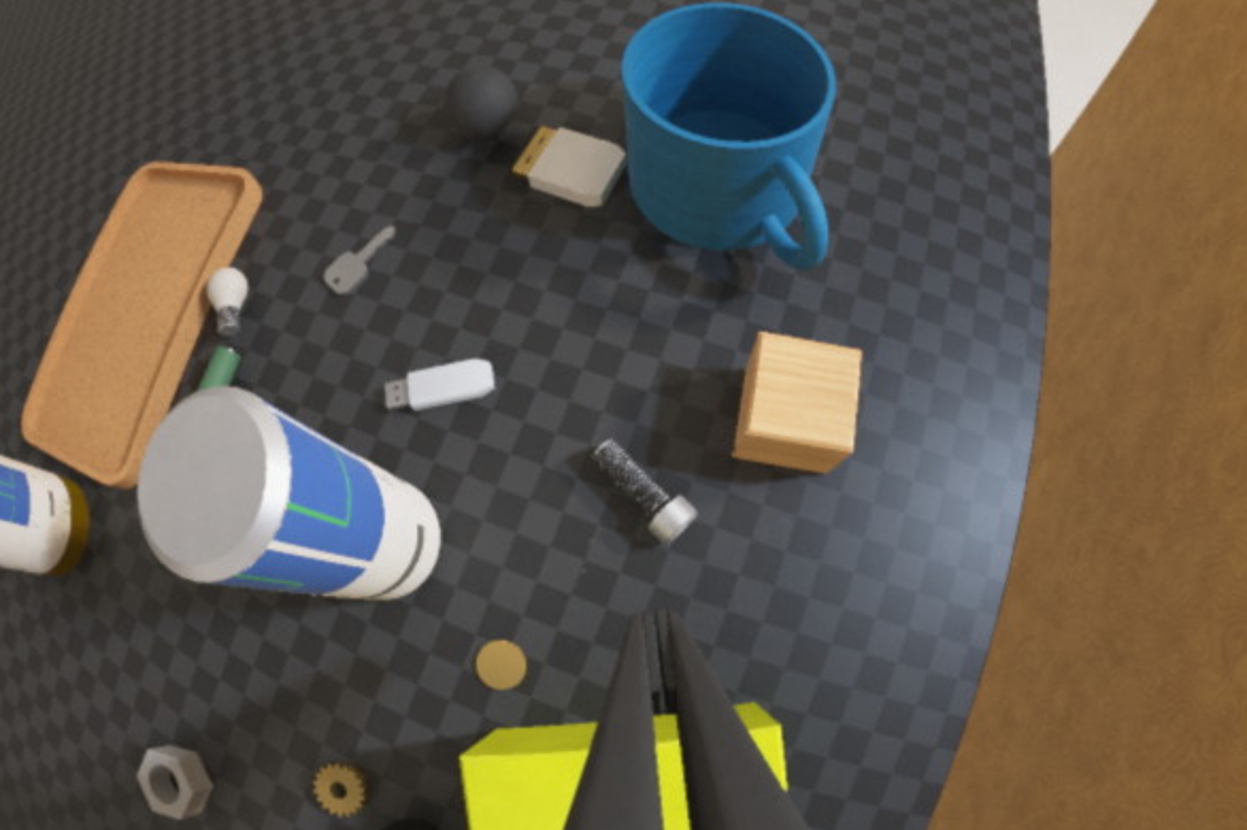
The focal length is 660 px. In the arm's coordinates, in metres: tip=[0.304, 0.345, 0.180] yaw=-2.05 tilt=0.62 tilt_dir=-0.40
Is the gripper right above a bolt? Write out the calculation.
Bolt: at (645, 492)
Where the gripper would land if lowered vertically: (653, 617)
Gap right in the image ≈ -0.001 m
Gap up in the image ≈ 0.049 m
Image right, in the arm's axes = (cos(yaw), sin(yaw)) = (cos(-2.05), sin(-2.05)) = (-0.461, -0.887)
Image up, in the arm's axes = (-sin(yaw), cos(yaw)) = (0.887, -0.461)
Move = gap right × image right + gap up × image up = -0.001 × (-0.461, -0.887) + 0.049 × (0.887, -0.461) = (0.044, -0.022) m
Target = tip + move = (0.304, 0.345) + (0.044, -0.022) = (0.348, 0.323) m
Distance to move = √(0.044² + (-0.022)²) = 0.049 m
Lined up (within 0.02 m)? 0.049 ≥ 0.02, so no
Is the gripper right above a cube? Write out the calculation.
Cube: at (799, 403)
Where the gripper would land if lowered vertically: (653, 617)
Gap right in the image ≈ 0.058 m
Gap up in the image ≈ 0.075 m
Image right, in the arm's axes = (cos(yaw), sin(yaw)) = (cos(-2.05), sin(-2.05)) = (-0.461, -0.887)
Image up, in the arm's axes = (-sin(yaw), cos(yaw)) = (0.887, -0.461)
Move = gap right × image right + gap up × image up = 0.058 × (-0.461, -0.887) + 0.075 × (0.887, -0.461) = (0.040, -0.086) m
Target = tip + move = (0.304, 0.345) + (0.040, -0.086) = (0.344, 0.259) m
Distance to move = √(0.040² + (-0.086)²) = 0.095 m
Lined up (within 0.02 m)? 0.095 ≥ 0.02, so no
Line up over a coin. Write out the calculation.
Coin: at (501, 665)
Where the gripper would land if lowered vertically: (653, 617)
Gap right in the image ≈ -0.062 m
Gap up in the image ≈ -0.019 m
Image right, in the arm's axes = (cos(yaw), sin(yaw)) = (cos(-2.05), sin(-2.05)) = (-0.461, -0.887)
Image up, in the arm's axes = (-sin(yaw), cos(yaw)) = (0.887, -0.461)
Move = gap right × image right + gap up × image up = -0.062 × (-0.461, -0.887) + (-0.019) × (0.887, -0.461) = (0.012, 0.064) m
Target = tip + move = (0.304, 0.345) + (0.012, 0.064) = (0.316, 0.409) m
Distance to move = √(0.012² + 0.064²) = 0.065 m
Lined up already (within 0.02 m)? 0.065 ≥ 0.02, so no
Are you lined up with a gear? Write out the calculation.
Gear: at (350, 782)
Where the gripper would land if lowered vertically: (653, 617)
Gap right in the image ≈ -0.129 m
Gap up in the image ≈ -0.074 m
Image right, in the arm's axes = (cos(yaw), sin(yaw)) = (cos(-2.05), sin(-2.05)) = (-0.461, -0.887)
Image up, in the arm's axes = (-sin(yaw), cos(yaw)) = (0.887, -0.461)
Move = gap right × image right + gap up × image up = -0.129 × (-0.461, -0.887) + (-0.074) × (0.887, -0.461) = (-0.006, 0.149) m
Target = tip + move = (0.304, 0.345) + (-0.006, 0.149) = (0.298, 0.494) m
Distance to move = √((-0.006)² + 0.149²) = 0.149 m
Lined up (within 0.02 m)? 0.149 ≥ 0.02, so no
